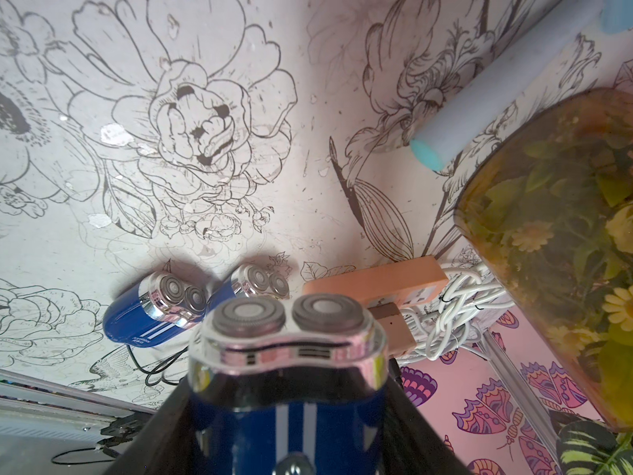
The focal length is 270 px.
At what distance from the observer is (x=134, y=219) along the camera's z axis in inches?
6.24

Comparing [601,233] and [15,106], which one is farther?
[601,233]

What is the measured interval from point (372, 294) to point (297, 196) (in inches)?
5.49

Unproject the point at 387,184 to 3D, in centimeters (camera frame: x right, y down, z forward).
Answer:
(5.3, -3.9, 21.2)

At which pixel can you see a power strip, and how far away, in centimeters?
(374, 283), 28.7 centimeters

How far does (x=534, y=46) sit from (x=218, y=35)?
158 mm

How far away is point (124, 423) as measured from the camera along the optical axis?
0.391 metres

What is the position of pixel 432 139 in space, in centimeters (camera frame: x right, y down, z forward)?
(6.4, -5.1, 15.5)

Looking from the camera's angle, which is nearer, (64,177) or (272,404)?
(272,404)

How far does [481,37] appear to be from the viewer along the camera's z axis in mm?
153

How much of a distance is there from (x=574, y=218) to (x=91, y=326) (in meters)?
0.373

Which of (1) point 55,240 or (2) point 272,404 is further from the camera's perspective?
(1) point 55,240

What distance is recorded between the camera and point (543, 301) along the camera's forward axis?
0.201m

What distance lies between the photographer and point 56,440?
37.3 centimetres

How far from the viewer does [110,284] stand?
18.9 centimetres

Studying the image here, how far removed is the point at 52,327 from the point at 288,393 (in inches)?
10.15

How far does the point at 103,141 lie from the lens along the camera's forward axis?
0.400ft

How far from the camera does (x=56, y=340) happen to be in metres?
0.216
